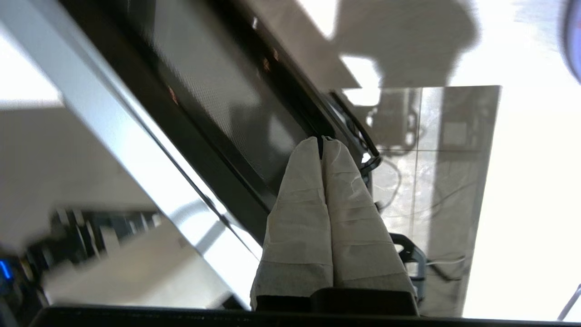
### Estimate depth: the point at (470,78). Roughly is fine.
32 cm.

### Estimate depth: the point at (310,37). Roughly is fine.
36 cm.

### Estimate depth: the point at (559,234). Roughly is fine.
36 cm.

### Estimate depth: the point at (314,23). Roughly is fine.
35 cm.

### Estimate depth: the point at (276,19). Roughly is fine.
36 cm.

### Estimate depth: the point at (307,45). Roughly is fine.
36 cm.

